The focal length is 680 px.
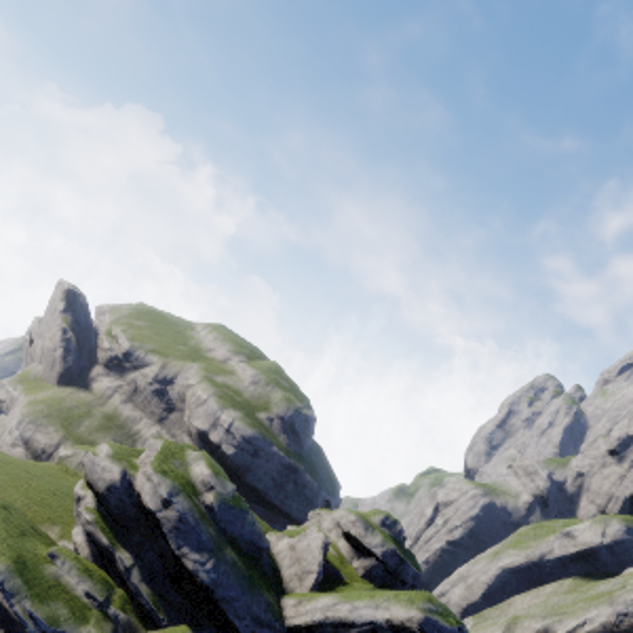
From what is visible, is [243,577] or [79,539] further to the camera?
[79,539]

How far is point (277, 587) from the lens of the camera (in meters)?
45.0

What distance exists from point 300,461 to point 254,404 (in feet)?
26.7

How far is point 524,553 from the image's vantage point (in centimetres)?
7223

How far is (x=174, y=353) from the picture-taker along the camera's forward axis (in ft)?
262

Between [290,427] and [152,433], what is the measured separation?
14644 mm

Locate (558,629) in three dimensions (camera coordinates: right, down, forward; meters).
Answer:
(20.04, 26.13, 51.52)

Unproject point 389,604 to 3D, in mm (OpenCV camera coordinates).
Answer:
(4650, 18523, 40453)

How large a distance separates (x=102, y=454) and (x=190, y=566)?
35.2 feet

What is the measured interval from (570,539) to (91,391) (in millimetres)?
56282

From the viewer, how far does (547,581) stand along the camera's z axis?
234 ft

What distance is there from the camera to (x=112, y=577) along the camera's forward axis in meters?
43.5

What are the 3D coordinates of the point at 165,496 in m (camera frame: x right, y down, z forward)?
(-9.71, 12.00, 43.03)

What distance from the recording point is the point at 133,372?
7697 cm

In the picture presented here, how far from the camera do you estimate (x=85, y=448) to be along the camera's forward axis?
61295 mm

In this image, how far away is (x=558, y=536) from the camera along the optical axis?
7267cm

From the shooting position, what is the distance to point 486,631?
56.4 meters

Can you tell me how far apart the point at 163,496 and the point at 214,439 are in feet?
81.2

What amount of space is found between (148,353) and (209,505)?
119ft
